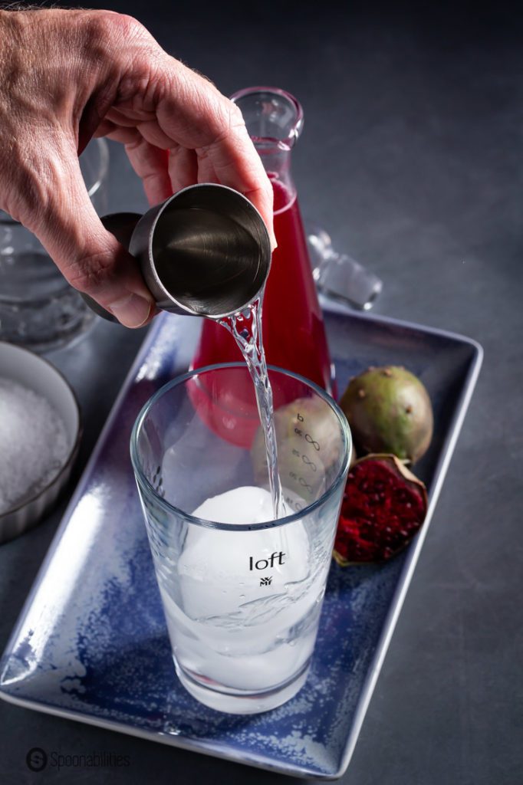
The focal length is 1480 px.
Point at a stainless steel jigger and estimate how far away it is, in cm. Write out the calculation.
Pixel: (197, 251)
Edges: (107, 230), (269, 254)
Size in the image = √((269 - 107)² + (254 - 230)²) = 164 px
Actual size ≈ 6.5 cm
Distance from the camera = focal length × actual size / size in the image = 1480 × 6.5 / 164 = 58.7 cm
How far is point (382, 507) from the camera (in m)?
0.665
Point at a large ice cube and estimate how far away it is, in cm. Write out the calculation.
Pixel: (241, 560)
Edges: (206, 619), (271, 499)
Size in the image = √((271 - 206)² + (619 - 499)²) = 136 px
Actual size ≈ 5.3 cm
Distance from the camera = focal length × actual size / size in the image = 1480 × 5.3 / 136 = 57.7 cm
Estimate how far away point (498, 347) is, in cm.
79.0
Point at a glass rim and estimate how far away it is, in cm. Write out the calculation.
Pixel: (237, 527)
Edges: (130, 451), (350, 454)
Size in the image = √((350 - 130)² + (454 - 451)²) = 220 px
Actual size ≈ 8.3 cm
Distance from the camera = focal length × actual size / size in the image = 1480 × 8.3 / 220 = 55.8 cm
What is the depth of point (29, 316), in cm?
79.6
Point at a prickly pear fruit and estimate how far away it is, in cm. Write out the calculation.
Pixel: (379, 510)
Edges: (345, 566), (399, 461)
Size in the image = √((399 - 345)² + (566 - 461)²) = 118 px
Actual size ≈ 5.3 cm
Distance from the camera = focal length × actual size / size in the image = 1480 × 5.3 / 118 = 66.5 cm
